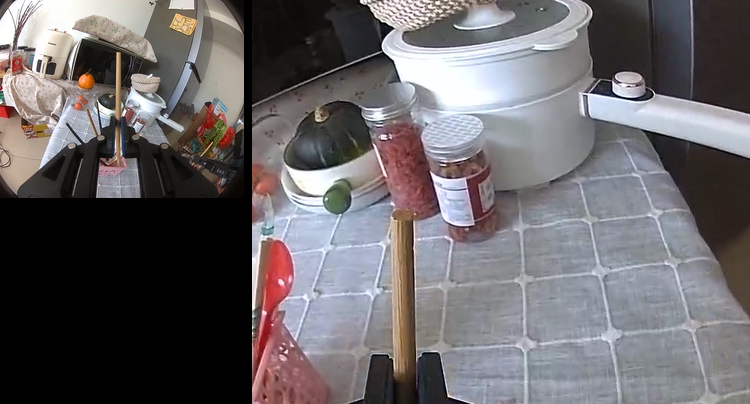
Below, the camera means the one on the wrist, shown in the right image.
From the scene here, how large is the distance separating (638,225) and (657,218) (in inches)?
0.92

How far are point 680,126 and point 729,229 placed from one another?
0.453 meters

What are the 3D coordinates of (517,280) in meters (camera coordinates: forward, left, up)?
(0.410, -0.016, -0.072)

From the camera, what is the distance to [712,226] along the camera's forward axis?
2.369 feet

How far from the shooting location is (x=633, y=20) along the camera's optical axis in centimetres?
55.7

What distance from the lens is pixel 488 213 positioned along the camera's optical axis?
1.455 feet

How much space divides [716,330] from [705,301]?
0.032 m

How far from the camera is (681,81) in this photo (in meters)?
0.534

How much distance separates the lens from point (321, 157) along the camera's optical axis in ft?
1.615

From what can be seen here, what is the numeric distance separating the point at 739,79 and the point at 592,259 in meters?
0.380

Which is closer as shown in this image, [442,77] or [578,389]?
[578,389]

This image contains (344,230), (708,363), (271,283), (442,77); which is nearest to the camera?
(271,283)

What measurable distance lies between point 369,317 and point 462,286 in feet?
0.302

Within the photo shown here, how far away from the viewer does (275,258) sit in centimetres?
25.6

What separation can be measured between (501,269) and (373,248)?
0.474ft

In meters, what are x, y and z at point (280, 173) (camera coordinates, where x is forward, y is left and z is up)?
(0.587, 0.311, 0.046)

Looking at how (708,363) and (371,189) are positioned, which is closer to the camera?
(708,363)

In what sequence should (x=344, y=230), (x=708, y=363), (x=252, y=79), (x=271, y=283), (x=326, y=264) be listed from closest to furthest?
(x=271, y=283), (x=708, y=363), (x=326, y=264), (x=344, y=230), (x=252, y=79)

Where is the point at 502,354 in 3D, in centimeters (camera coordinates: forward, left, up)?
(34.9, -0.4, -12.2)

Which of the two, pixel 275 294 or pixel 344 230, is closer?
pixel 275 294

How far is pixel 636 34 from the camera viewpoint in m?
0.565

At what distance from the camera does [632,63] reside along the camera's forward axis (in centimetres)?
59.7

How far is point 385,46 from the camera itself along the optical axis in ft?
1.506
